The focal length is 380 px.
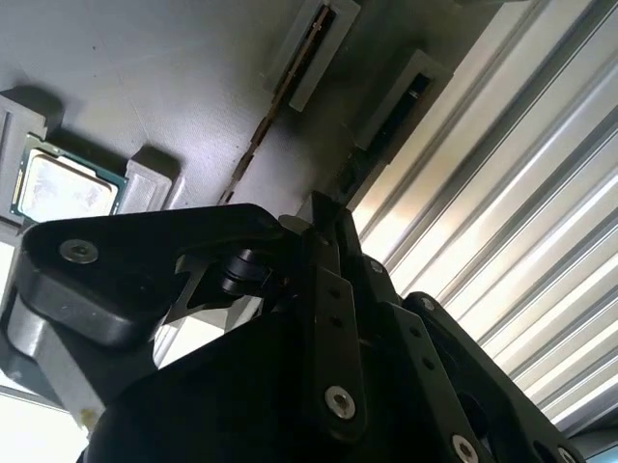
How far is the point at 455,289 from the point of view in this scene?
19.9 centimetres

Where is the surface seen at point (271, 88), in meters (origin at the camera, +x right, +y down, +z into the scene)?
(-0.012, -0.048, 0.129)

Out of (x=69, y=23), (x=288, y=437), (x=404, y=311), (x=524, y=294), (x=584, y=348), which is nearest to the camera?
(x=288, y=437)

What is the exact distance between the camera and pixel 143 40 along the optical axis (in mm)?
131

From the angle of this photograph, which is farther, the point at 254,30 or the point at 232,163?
the point at 232,163

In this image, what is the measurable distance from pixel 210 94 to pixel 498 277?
0.163 meters

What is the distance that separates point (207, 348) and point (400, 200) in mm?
122

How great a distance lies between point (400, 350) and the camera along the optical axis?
0.272 feet

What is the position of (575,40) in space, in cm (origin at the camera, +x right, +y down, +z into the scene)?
(10.0, -7.1, 14.2)

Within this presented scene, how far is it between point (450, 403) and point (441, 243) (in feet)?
0.398

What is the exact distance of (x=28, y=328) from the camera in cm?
6.9

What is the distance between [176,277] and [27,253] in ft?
0.099

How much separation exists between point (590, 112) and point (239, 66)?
14.2 centimetres

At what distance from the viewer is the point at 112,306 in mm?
67

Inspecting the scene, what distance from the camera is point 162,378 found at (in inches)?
2.47

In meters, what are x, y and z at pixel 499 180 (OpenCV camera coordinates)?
(0.085, -0.022, 0.169)

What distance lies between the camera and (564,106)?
154mm

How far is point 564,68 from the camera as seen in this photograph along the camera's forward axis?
14.6 centimetres

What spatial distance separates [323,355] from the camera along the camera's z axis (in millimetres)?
70

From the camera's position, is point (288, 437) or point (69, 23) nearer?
point (288, 437)

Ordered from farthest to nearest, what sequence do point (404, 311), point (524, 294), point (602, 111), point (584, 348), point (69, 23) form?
point (584, 348) → point (524, 294) → point (602, 111) → point (69, 23) → point (404, 311)

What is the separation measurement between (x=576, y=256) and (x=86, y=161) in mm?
228
